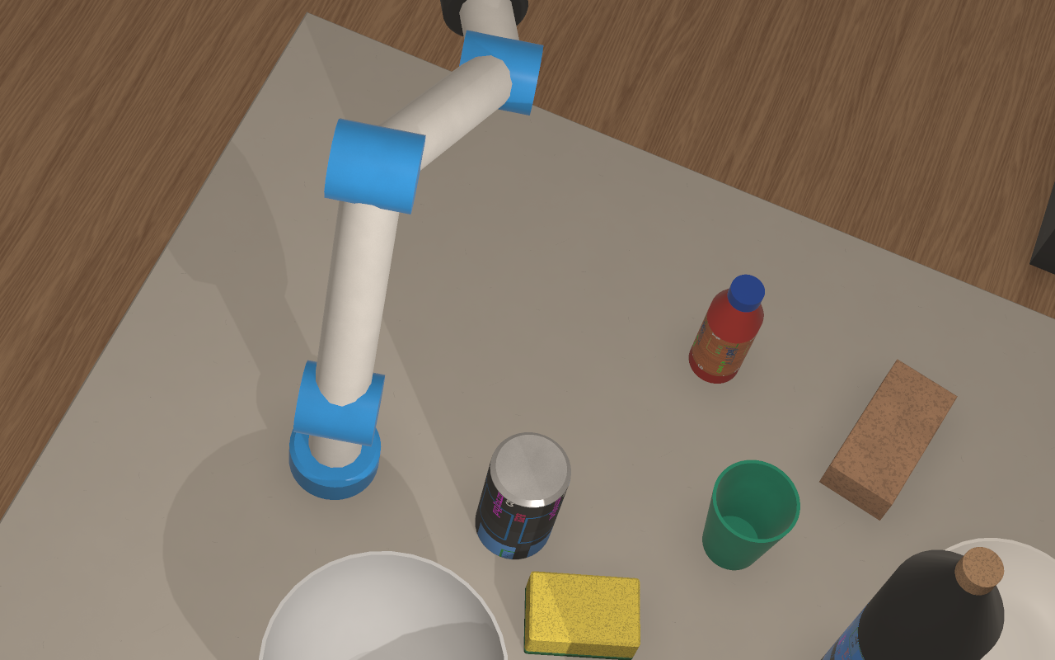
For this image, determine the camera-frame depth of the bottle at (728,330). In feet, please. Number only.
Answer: 5.3
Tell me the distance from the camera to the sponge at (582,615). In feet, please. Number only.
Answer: 5.0
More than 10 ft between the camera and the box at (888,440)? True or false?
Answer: false
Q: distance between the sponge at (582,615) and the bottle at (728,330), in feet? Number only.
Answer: 0.9
